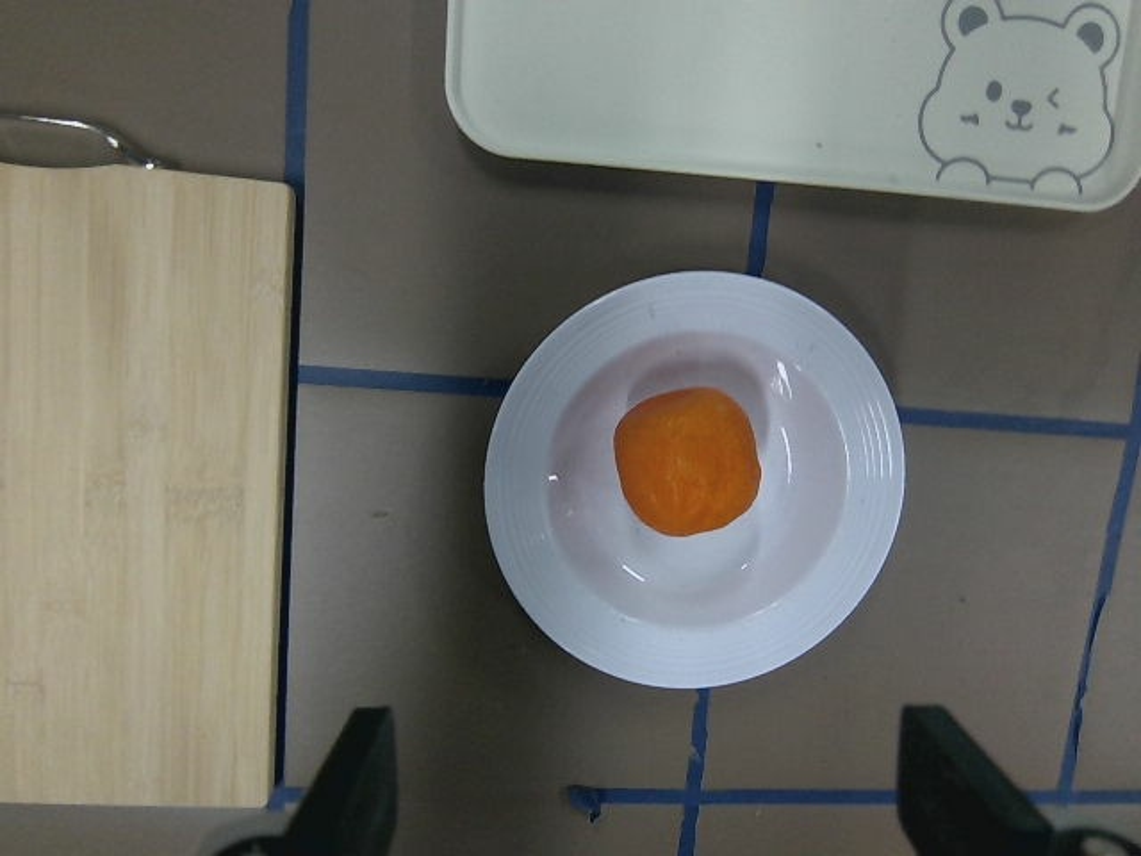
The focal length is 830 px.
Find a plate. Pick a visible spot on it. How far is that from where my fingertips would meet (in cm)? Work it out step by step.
Where the fingertips would meet: at (639, 727), depth ~ 16.0 cm
Plate: at (710, 607), depth ~ 45.8 cm
Ahead = object depth - fingertip depth = 45.8 - 16.0 = 29.8 cm
Right of the fingertips ~ 6.2 cm
Down from the fingertips ~ 4.0 cm
Distance = sqrt(ahead**2 + right**2 + down**2) = sqrt(29.8**2 + 6.2**2 + 4.0**2) = 30.7 cm
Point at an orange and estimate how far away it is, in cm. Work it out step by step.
Location: (687, 462)
Edge pixels: (673, 390), (701, 532)
Span in the image = sqrt((701 - 673)**2 + (532 - 390)**2) = 145 px
Actual span ~ 7.2 cm
Distance from the camera = focal length * actual span / span in the image = 830 * 7.2 / 145 = 41.2 cm
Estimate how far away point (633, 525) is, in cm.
45.5
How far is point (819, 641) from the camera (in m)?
0.454
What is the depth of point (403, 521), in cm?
44.7
